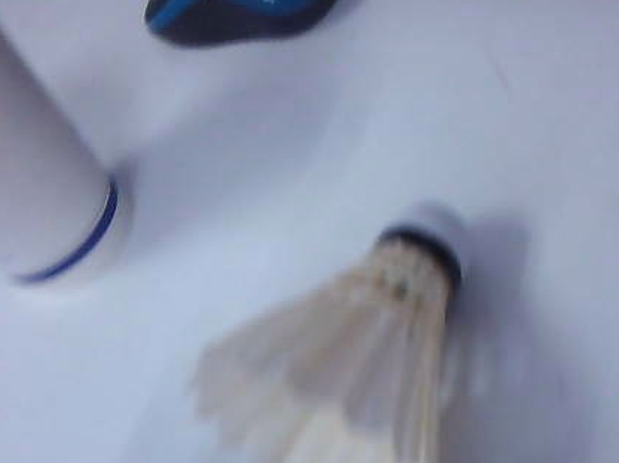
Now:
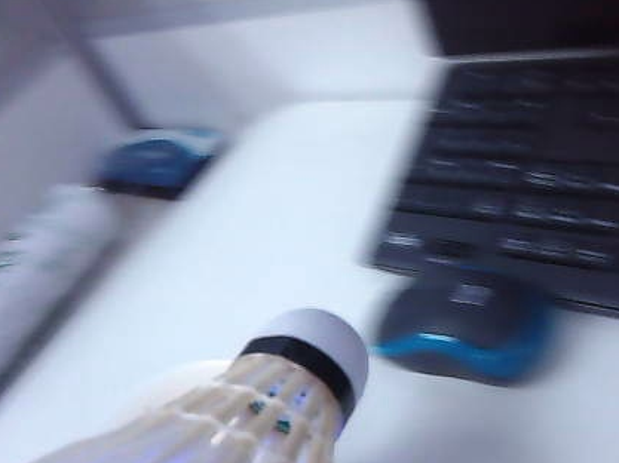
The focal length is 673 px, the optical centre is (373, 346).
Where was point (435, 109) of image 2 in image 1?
out of view
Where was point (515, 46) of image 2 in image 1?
out of view
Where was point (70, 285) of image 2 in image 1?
out of view
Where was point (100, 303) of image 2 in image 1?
out of view
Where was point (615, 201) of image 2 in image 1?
out of view
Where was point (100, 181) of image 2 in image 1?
out of view
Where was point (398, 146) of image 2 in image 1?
out of view
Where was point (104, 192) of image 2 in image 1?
out of view
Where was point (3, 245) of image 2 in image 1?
out of view
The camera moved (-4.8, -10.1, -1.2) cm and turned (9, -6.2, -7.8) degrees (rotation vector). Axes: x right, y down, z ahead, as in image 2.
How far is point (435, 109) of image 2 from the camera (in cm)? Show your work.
Same point in image 1: out of view, so can't triangulate
Estimated depth ≈ 40.3 cm
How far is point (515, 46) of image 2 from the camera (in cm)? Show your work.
Same point in image 1: out of view, so can't triangulate
Estimated depth ≈ 37.5 cm
